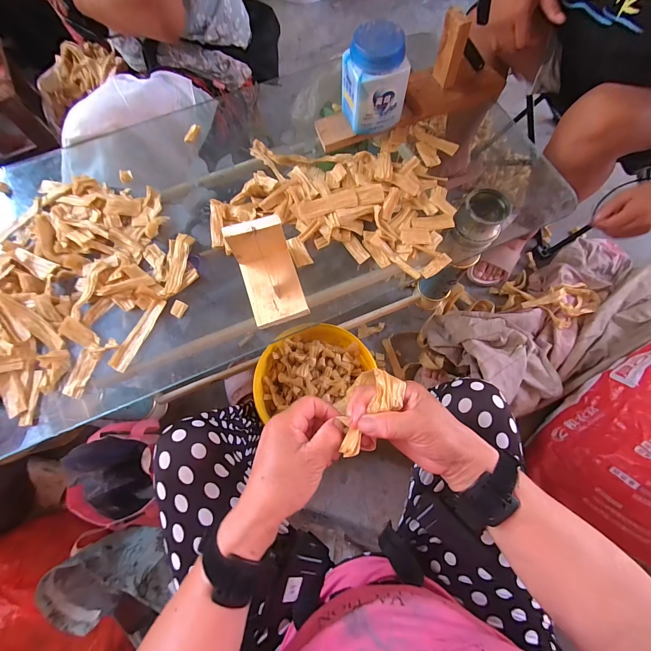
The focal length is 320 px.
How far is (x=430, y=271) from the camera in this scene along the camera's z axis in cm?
47.2

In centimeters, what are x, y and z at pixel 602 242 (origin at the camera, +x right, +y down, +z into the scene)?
(81.4, -24.3, 93.1)

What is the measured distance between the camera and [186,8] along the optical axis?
2.064 feet

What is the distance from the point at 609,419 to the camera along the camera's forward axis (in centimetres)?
67.8

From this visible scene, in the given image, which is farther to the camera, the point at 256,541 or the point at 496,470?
the point at 496,470

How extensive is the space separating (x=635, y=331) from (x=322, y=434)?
0.940 m

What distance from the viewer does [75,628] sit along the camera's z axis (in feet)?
1.687

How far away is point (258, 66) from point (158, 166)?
0.370m

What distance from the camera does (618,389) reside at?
0.690m

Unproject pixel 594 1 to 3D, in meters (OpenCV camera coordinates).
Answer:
(0.426, -0.512, 0.502)

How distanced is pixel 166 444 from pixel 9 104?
85.0 centimetres

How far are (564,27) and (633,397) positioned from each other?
0.712 m

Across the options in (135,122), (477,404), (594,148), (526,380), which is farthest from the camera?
(526,380)

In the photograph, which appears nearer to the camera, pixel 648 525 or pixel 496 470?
pixel 496 470

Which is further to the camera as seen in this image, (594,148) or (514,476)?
(594,148)

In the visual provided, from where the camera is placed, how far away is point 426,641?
0.262m

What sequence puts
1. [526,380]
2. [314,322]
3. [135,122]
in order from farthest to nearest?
1. [526,380]
2. [135,122]
3. [314,322]

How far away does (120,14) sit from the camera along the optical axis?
578mm

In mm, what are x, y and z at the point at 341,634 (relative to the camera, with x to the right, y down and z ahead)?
(14, 275, 282)

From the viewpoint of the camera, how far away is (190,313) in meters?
0.468

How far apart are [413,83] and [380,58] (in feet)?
0.466

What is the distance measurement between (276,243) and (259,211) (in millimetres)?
85

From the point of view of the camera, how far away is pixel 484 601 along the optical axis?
345 millimetres
